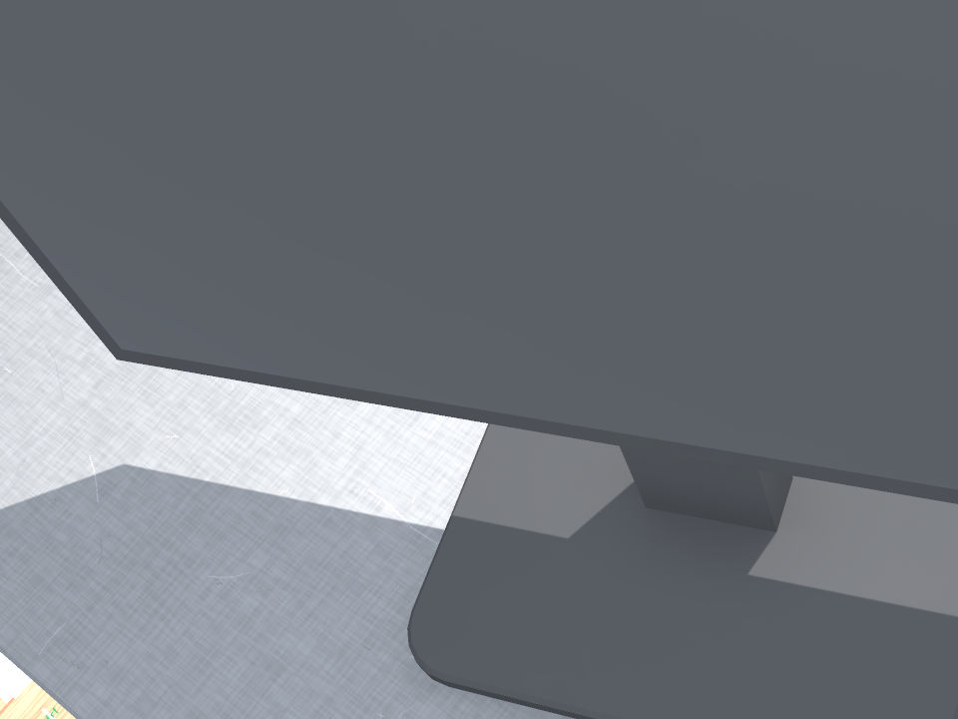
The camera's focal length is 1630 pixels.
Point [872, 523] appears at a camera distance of 0.631 meters.
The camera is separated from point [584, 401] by 0.585 meters.
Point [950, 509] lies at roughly 0.625 meters from the camera.
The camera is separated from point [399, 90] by 0.466 meters.
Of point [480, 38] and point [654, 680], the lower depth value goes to point [480, 38].
